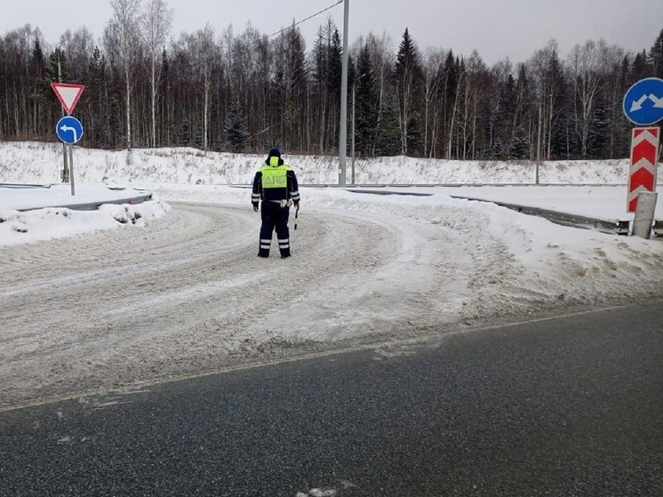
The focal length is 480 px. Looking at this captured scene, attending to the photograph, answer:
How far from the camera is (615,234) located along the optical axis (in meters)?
8.68

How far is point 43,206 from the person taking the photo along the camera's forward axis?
9.84m

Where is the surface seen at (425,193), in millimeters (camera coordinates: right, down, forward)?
(3772, -2217, 19109)

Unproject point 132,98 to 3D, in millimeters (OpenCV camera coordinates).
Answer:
(-25141, -19011, 60125)

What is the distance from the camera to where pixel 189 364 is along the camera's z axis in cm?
371

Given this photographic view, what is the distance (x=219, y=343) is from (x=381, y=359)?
1.41m

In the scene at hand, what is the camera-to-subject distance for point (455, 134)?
60.9 meters

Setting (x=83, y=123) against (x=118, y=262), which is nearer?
(x=118, y=262)

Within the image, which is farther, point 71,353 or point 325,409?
point 71,353

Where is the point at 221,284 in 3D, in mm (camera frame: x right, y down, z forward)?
(-1410, 468, 6102)

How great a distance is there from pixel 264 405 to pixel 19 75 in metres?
76.0

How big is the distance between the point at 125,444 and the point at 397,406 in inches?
63.6

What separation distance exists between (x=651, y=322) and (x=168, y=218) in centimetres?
1137

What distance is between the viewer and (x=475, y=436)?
269 centimetres

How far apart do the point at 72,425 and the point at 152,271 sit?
422cm

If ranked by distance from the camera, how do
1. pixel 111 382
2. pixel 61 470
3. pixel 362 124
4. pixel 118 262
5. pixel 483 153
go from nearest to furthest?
pixel 61 470 → pixel 111 382 → pixel 118 262 → pixel 362 124 → pixel 483 153

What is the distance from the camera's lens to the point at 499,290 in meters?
5.83

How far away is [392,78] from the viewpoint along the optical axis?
204ft

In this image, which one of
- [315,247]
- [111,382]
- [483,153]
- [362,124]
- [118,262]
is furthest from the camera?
[483,153]

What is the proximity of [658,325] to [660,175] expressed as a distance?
172 ft

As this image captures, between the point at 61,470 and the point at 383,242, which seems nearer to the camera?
the point at 61,470

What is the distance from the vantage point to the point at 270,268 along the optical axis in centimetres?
718

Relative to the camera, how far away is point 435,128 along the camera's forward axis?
191ft
